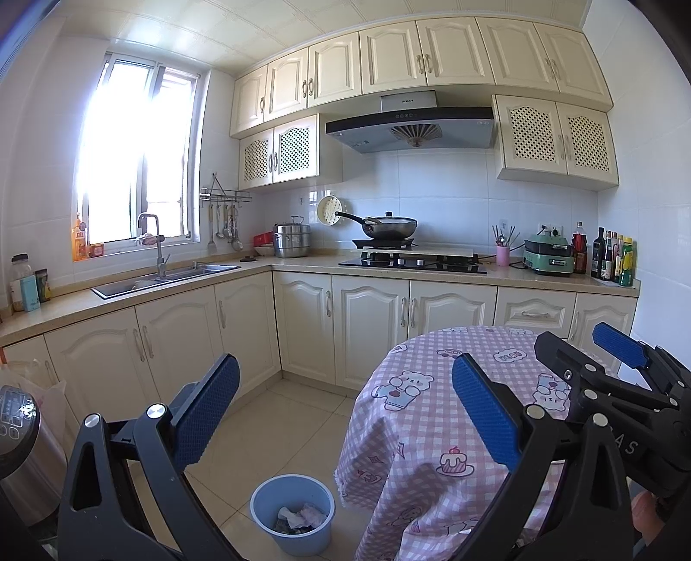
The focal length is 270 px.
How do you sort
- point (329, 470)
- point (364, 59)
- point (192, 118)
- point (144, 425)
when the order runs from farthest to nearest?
point (192, 118)
point (364, 59)
point (329, 470)
point (144, 425)

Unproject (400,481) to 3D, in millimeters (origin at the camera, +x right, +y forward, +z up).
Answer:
(82, 309, -298)

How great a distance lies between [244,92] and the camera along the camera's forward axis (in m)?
1.604

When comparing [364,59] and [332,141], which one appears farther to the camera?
[332,141]

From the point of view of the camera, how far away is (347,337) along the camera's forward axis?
140.5 cm

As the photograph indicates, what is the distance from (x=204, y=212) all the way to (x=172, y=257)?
402mm

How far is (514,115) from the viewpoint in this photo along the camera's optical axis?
1010mm

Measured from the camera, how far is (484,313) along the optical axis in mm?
1069

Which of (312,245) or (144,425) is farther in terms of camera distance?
(312,245)

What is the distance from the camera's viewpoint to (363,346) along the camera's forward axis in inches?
54.08

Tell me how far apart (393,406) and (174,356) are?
3.307 feet

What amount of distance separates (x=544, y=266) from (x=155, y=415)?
140.1cm

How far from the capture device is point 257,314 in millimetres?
1452

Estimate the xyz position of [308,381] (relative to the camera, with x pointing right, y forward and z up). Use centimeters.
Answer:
(-23.6, 160.2, -63.8)

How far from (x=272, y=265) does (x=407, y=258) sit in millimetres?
763

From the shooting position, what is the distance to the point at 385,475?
43.6 cm

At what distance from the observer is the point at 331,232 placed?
196.7 cm
